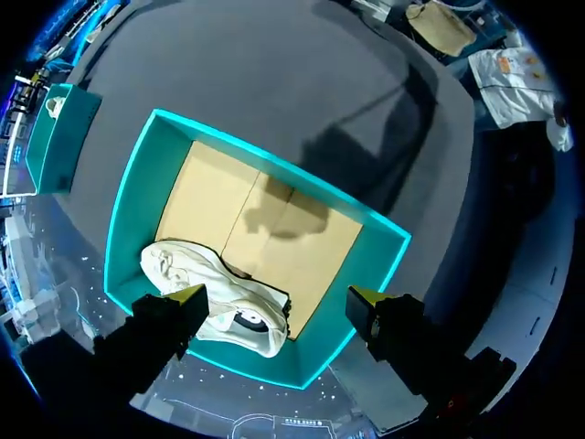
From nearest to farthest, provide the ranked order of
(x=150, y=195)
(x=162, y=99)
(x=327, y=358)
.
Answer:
1. (x=327, y=358)
2. (x=150, y=195)
3. (x=162, y=99)

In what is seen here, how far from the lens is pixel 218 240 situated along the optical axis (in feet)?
1.10

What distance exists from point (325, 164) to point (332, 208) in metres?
0.08

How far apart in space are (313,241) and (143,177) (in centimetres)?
30.5

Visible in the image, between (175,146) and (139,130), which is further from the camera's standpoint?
(139,130)

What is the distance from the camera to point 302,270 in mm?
351

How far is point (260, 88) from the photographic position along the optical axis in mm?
314

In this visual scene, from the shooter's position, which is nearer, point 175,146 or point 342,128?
point 175,146

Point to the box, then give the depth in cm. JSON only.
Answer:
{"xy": [128, 201], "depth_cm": 20.9}

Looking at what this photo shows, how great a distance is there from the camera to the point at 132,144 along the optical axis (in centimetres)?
30.7

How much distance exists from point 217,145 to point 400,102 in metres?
0.40

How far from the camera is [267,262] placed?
1.136 feet

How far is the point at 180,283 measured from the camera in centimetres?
25.2

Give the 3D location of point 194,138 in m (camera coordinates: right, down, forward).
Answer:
(-0.159, -0.139, 0.287)

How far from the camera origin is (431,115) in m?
0.33

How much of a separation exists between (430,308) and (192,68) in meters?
0.86

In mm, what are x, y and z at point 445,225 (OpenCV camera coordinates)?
(400, 16, 365)

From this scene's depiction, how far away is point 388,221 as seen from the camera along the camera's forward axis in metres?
0.21
